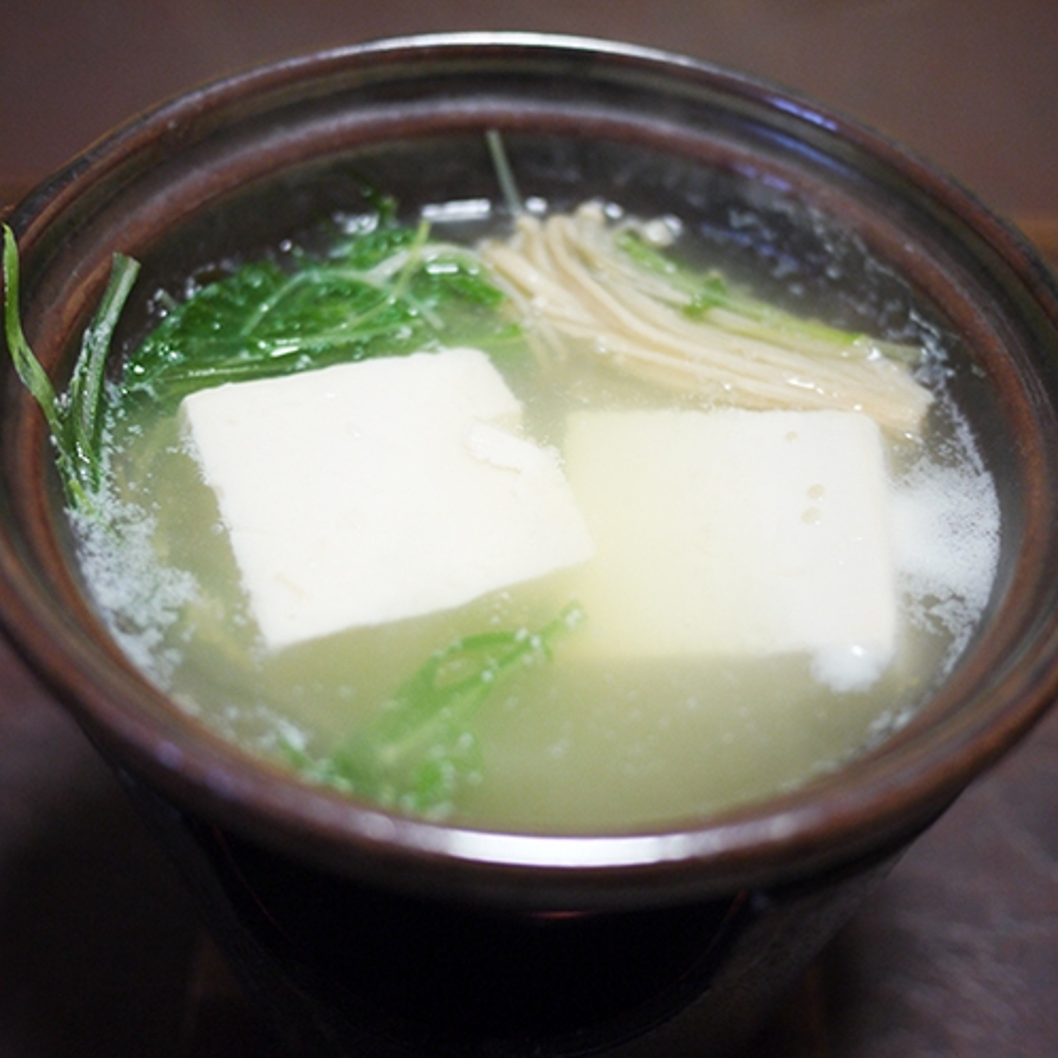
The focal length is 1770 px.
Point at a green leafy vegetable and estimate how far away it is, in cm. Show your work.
Location: (321, 311)
Opposite edges: (130, 362), (483, 272)
Apparent span = sqrt((483 - 130)^2 + (362 - 272)^2) = 364 px
Actual span ≈ 6.3 cm
Depth = focal length * actual span / apparent span = 1770 * 6.3 / 364 = 30.6 cm
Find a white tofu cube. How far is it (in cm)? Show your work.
Location: (381, 489)
Opposite edges: (207, 481), (572, 498)
Apparent span = sqrt((572 - 207)^2 + (498 - 481)^2) = 365 px
Actual span ≈ 5.6 cm
Depth = focal length * actual span / apparent span = 1770 * 5.6 / 365 = 27.2 cm
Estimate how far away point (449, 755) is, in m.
0.243
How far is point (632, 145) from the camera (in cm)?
31.8
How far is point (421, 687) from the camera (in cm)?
25.0
